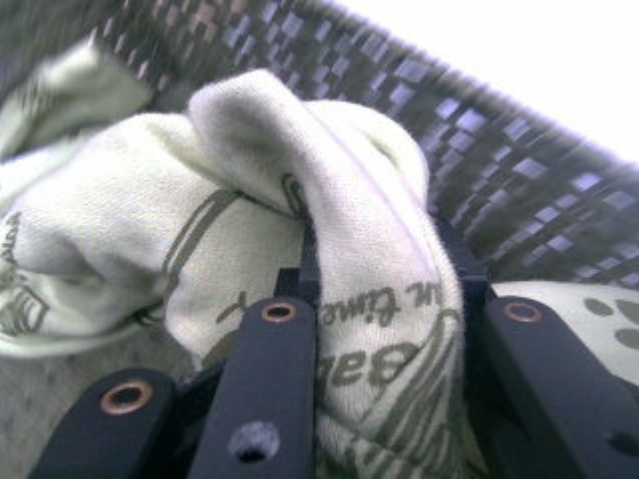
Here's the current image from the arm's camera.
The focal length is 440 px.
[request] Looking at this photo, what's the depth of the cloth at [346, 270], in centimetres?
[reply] 7.6 centimetres
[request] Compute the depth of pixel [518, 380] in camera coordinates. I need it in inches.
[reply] 2.5 inches
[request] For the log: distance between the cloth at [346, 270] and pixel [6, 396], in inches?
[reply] 9.4 inches
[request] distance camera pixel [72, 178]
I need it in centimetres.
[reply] 12.3 centimetres
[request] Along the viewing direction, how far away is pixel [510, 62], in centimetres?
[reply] 26.6 centimetres
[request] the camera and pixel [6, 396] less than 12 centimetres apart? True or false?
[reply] false
